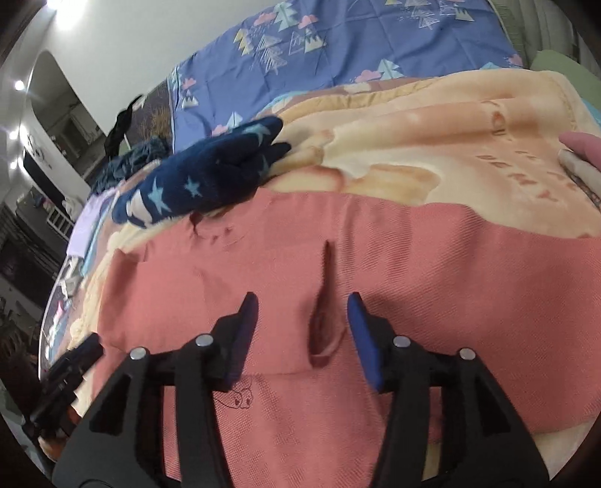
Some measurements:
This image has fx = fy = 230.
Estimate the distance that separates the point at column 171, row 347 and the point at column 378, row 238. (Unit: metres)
Somewhere around 0.208 metres.

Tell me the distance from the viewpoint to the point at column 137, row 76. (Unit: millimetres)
I'd say 865 millimetres.

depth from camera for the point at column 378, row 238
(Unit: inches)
Depth: 6.0 inches.

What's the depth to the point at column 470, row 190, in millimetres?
Looks like 159 millimetres.

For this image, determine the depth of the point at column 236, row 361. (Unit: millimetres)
It's 74 millimetres away.

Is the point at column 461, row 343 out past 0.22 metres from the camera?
no

